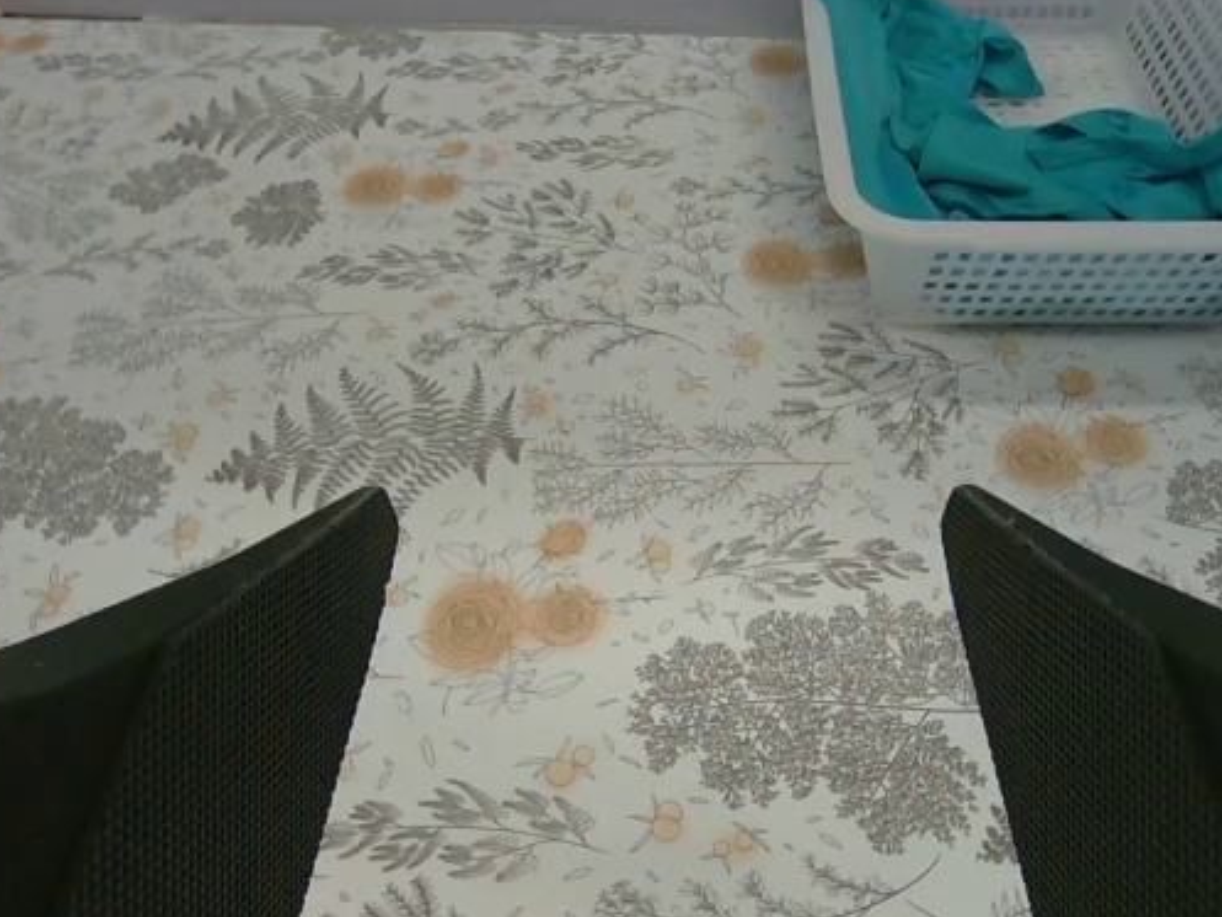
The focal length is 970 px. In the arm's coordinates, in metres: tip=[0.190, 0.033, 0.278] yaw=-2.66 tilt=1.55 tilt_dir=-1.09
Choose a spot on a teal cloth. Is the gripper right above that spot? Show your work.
Teal cloth: pixel (933, 161)
Spot straight below the gripper: (699, 887)
Error right in the image ≈ 0.134 m
Error up in the image ≈ 0.355 m
Image right, in the arm's axes = (cos(yaw), sin(yaw)) = (cos(-2.66), sin(-2.66)) = (-0.886, -0.463)
Image up, in the arm's axes = (-sin(yaw), cos(yaw)) = (0.463, -0.886)
Move = error right × image right + error up × image up = 0.134 × (-0.886, -0.463) + 0.355 × (0.463, -0.886) = (0.046, -0.377) m
Target = tip + move = (0.190, 0.033) + (0.046, -0.377) = (0.236, -0.344) m
Length of the move = √(0.046² + (-0.377)²) = 0.380 m
Lined up (within 0.02 m)? 0.380 ≥ 0.02, so no
